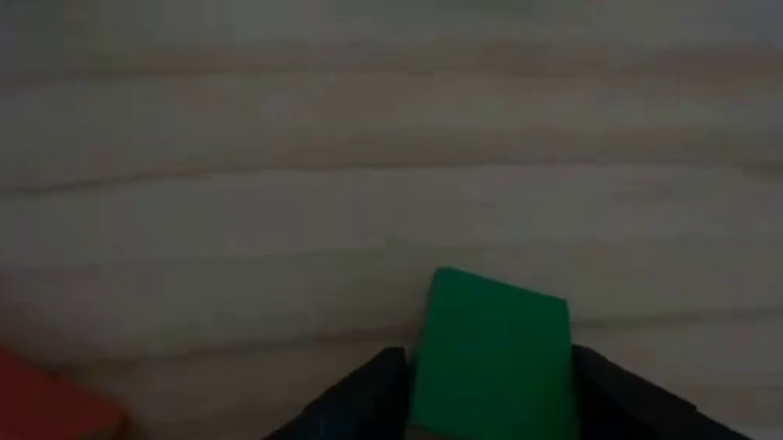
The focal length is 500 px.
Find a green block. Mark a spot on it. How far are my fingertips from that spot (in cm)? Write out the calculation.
Where the fingertips would meet: pixel (486, 366), depth ~ 10.9 cm
Green block: pixel (493, 394), depth ~ 9.3 cm
Ahead = object depth - fingertip depth = 9.3 - 10.9 = -1.6 cm
Right of the fingertips ~ 0.0 cm
Down from the fingertips ~ 0.3 cm
Distance = sqrt(ahead**2 + right**2 + down**2) = sqrt((-1.6)**2 + 0.0**2 + 0.3**2) = 1.6 cm
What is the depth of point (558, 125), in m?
0.11
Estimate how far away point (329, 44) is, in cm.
10.2
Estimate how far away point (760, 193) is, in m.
0.11
